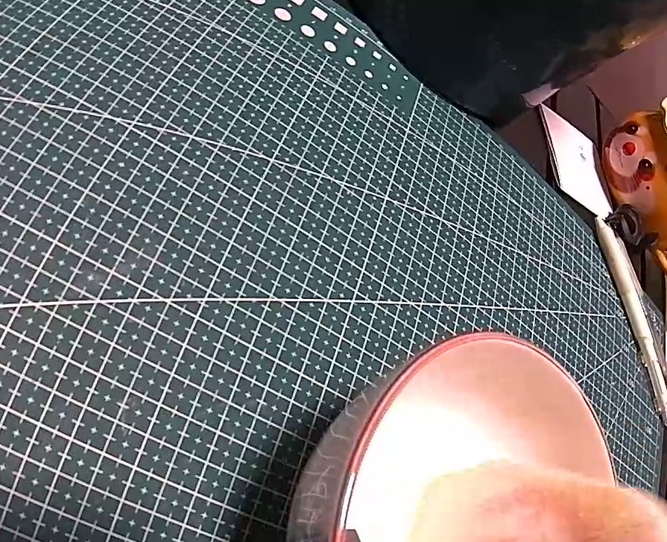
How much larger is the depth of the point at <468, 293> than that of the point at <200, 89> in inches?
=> approx. 1.7 in
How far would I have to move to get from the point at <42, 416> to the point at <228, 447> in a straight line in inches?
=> approx. 2.2 in
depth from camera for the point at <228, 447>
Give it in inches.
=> approx. 6.0 in
